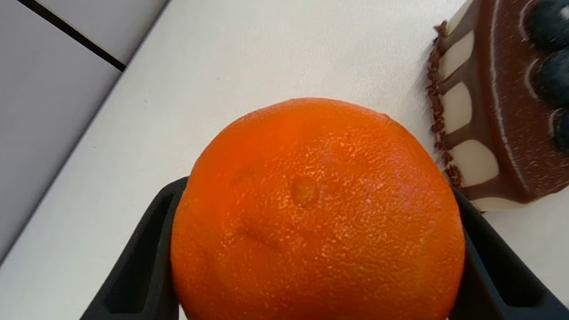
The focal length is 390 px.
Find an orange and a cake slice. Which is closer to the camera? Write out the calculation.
Orange: at (316, 245), depth ≈ 7.1 cm
Cake slice: at (541, 98), depth ≈ 11.5 cm
Compare the depths: 7.1 < 11.5
Answer: orange
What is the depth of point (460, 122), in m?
0.136
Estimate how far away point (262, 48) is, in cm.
17.5
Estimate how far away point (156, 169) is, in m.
0.180
